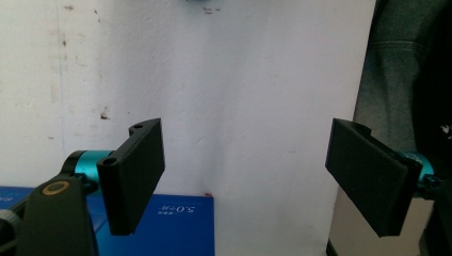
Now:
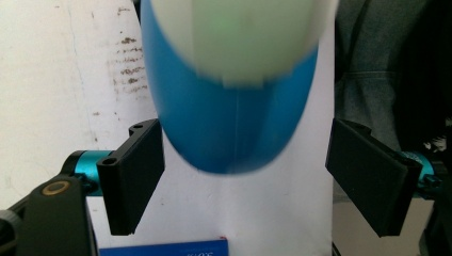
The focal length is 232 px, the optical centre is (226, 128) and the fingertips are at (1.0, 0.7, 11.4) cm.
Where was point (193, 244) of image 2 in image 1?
[172, 197]
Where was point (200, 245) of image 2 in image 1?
[181, 199]
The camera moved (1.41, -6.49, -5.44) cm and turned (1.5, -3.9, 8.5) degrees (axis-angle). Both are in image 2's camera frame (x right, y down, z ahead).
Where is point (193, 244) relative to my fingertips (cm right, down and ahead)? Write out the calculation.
Match in image 1: (172, 197)
Lens distortion: small
Without the rotation = (172, 197) rotated by (-1.5, 3.9, -8.5) degrees = (199, 209)
Disparity in y = 209 - 244 = -35 px
Pixels from centre = 209 - 128 = 81 px
Depth = (focal length * move down - pixels from centre * move ahead) / disparity = (232 * (-6.49) - 81 * (-5.44)) / (-35) = (-1505.68 - (-440.64)) / (-35) = -1065.04 / (-35) = 30.4 cm
Right of the camera: about -4.3 cm
Down from the camera: about 15.4 cm
Offset = (right, down, depth) - fingertips = (-4.3, 15.4, 30.4) - (1.0, 0.7, 11.4) = (-5.3, 14.7, 19.0) cm
Between the fingers? no
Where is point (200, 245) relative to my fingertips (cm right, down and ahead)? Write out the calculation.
Match in image 1: (181, 199)
Lens distortion: small
Without the rotation = (181, 199) rotated by (-1.5, 3.9, -8.5) degrees = (208, 210)
Disparity in y = 210 - 245 = -35 px
Pixels from centre = 210 - 128 = 82 px
Depth = (focal length * move down - pixels from centre * move ahead) / disparity = (232 * (-6.49) - 82 * (-5.44)) / (-35) = (-1505.68 - (-446.08)) / (-35) = -1059.6 / (-35) = 30.3 cm
Right of the camera: about -3.3 cm
Down from the camera: about 15.5 cm
Offset = (right, down, depth) - fingertips = (-3.3, 15.5, 30.3) - (1.0, 0.7, 11.4) = (-4.3, 14.8, 18.9) cm
Between the fingers? no
